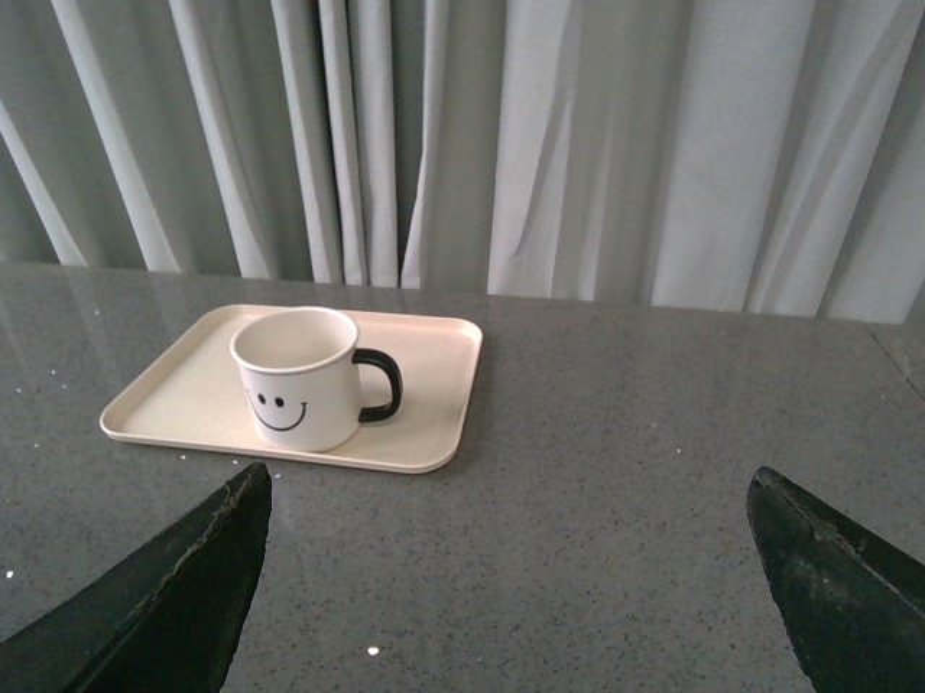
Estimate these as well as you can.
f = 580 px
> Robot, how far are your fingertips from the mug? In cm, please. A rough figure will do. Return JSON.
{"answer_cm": 33}
